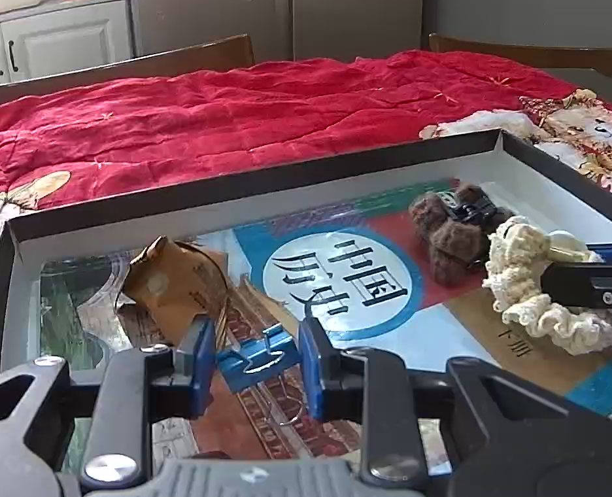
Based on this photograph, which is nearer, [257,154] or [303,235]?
[303,235]

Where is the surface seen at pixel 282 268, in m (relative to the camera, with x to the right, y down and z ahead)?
(-0.012, 0.010, 0.240)

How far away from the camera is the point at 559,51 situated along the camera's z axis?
80.2cm

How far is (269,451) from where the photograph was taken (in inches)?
6.21

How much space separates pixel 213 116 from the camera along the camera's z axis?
41.1 centimetres

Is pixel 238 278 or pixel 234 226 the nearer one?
pixel 238 278

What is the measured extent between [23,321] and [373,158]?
0.21 metres

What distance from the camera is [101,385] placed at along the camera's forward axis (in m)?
0.09

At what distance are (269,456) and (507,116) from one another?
0.40 m

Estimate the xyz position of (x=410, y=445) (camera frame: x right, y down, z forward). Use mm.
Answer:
(17, 30, 70)

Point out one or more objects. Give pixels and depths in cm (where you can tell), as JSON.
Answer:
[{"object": "small blue clip", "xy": [257, 358]}, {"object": "crumpled brown paper packet", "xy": [173, 286], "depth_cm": 17.9}]

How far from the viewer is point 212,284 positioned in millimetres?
189

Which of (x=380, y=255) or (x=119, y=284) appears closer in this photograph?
(x=119, y=284)

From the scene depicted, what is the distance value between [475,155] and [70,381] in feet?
0.97

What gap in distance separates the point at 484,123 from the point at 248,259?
27.9cm

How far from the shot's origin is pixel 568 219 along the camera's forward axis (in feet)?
0.90

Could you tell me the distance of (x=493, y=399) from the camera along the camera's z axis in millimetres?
90

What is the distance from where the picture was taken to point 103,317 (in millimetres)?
205
